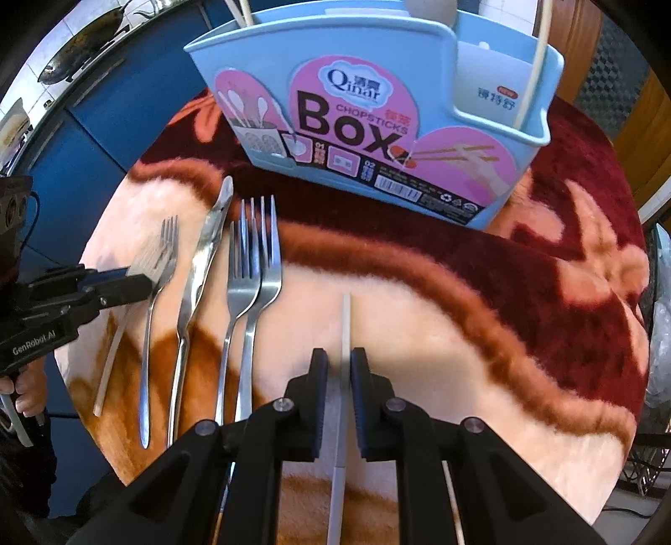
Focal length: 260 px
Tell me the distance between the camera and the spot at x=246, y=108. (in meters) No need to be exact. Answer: 0.11 m
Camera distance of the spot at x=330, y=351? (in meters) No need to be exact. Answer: 0.12 m
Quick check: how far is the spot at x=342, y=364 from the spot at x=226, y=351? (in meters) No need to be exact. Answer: 0.06 m
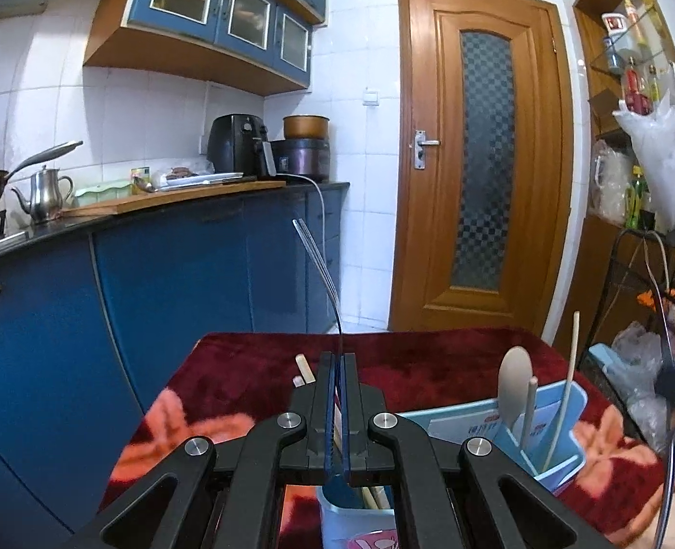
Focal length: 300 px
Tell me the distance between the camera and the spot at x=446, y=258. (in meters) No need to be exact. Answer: 1.34 m
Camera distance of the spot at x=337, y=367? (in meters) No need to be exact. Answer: 0.11 m
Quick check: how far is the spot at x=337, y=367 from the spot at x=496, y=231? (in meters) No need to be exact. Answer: 1.37 m
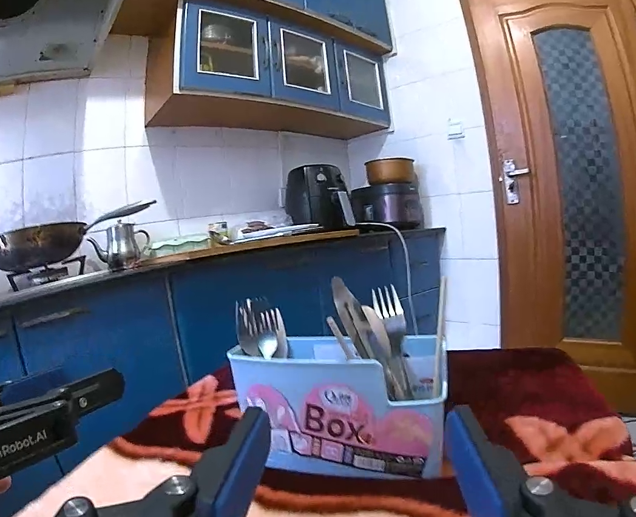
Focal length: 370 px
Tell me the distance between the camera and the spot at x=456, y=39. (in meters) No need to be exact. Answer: 1.44 m
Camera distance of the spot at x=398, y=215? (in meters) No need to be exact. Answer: 1.55 m
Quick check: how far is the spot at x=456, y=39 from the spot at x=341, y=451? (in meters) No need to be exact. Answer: 1.78 m
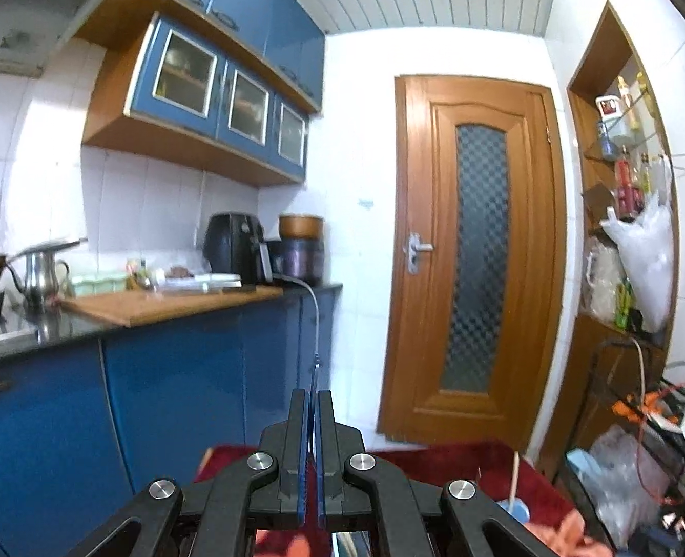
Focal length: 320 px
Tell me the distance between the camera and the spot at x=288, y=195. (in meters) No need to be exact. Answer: 1.69 m
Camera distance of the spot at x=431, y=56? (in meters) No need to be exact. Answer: 1.38 m
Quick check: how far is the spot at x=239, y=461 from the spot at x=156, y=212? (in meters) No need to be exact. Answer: 1.28 m
